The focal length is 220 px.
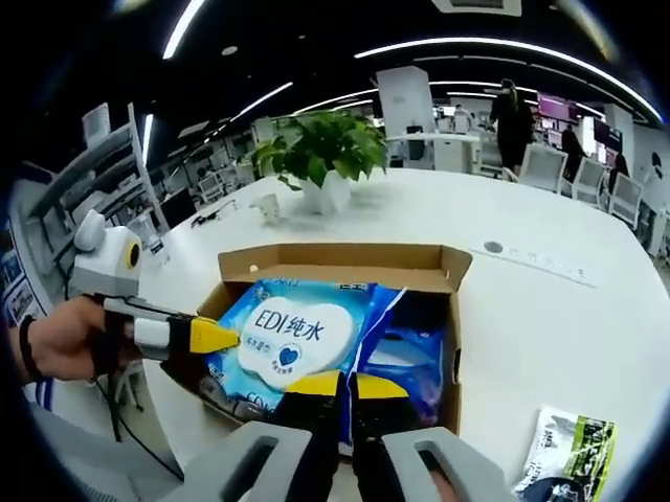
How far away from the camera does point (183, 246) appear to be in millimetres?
745

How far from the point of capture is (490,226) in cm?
42.8

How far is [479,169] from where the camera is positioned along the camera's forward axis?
2319mm

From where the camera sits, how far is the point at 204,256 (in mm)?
591

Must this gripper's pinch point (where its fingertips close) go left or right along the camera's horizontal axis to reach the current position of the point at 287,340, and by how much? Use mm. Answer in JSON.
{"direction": "left", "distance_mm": 52}

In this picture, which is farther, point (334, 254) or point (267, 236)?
point (267, 236)

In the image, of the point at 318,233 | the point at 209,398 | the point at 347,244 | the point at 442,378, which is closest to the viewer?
the point at 442,378

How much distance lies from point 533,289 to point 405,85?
5.63 metres

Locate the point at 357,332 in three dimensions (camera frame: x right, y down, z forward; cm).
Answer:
(0.8, 4.1, 13.9)

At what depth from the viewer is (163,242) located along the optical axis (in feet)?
3.04

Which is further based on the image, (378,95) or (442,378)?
(378,95)

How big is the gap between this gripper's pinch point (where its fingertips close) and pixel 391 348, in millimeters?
69

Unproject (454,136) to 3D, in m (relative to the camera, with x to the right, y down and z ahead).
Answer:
(1.522, -1.846, 2.399)

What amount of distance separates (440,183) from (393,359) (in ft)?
2.42

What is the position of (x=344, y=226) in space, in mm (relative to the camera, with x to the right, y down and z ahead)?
(0, -106, 541)

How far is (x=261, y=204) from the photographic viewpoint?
638 millimetres

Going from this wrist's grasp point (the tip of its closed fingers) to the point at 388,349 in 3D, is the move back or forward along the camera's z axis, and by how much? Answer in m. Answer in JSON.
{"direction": "forward", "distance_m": 0.059}

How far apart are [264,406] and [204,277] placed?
0.48m

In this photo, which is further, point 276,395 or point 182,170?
point 182,170

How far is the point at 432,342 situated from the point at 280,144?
0.57m

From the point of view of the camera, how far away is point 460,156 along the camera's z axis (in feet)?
7.72

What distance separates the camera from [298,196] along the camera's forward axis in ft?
2.84

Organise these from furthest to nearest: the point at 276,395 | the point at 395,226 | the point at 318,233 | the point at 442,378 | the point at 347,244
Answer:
the point at 318,233, the point at 395,226, the point at 347,244, the point at 442,378, the point at 276,395

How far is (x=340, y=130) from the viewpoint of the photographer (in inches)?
18.75

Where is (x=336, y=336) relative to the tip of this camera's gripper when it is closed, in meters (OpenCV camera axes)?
(-0.017, -0.013, 0.010)

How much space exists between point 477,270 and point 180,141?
6.67 metres

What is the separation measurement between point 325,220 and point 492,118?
8.417 ft
